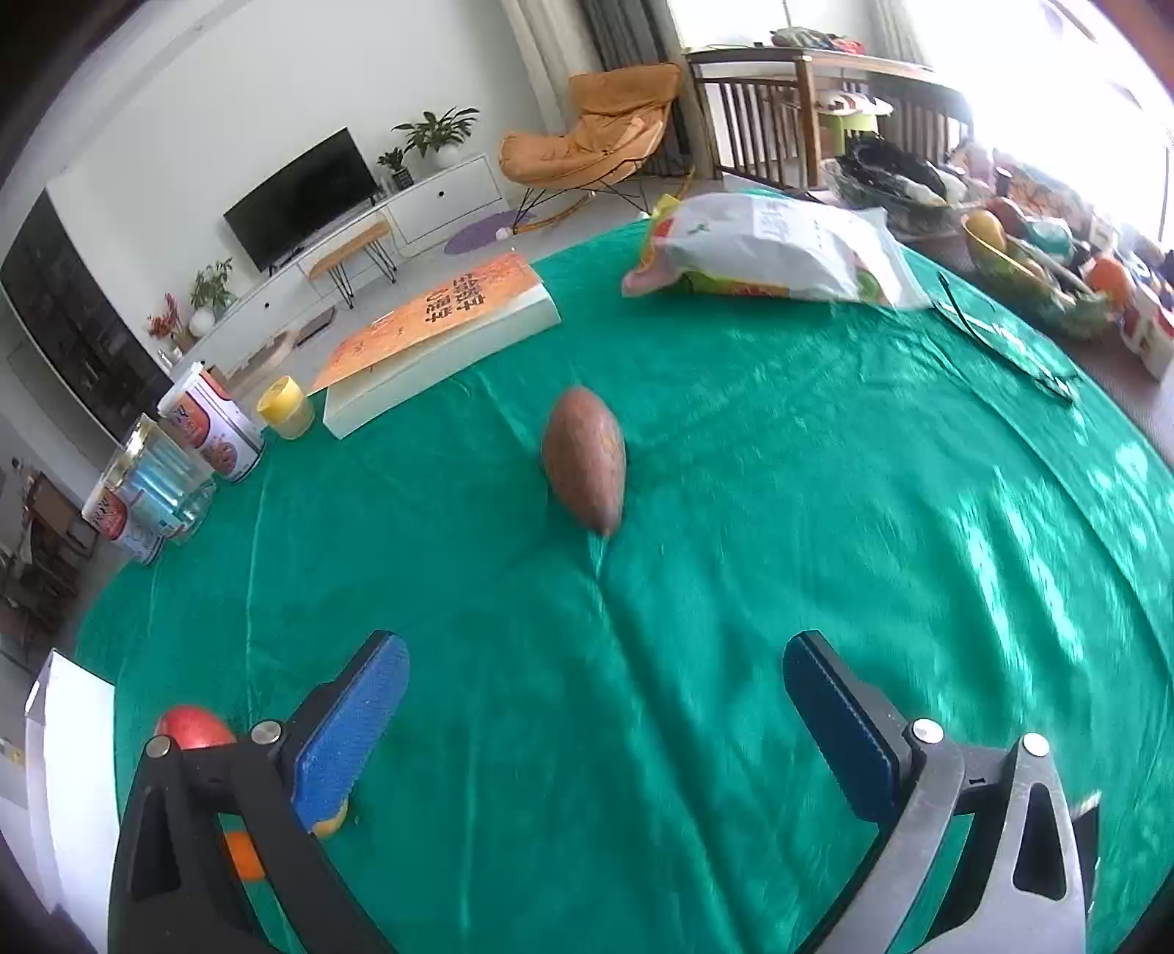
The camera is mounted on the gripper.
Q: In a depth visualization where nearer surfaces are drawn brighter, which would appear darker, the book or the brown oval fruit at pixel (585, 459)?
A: the book
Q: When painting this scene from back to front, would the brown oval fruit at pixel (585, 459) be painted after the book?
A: yes
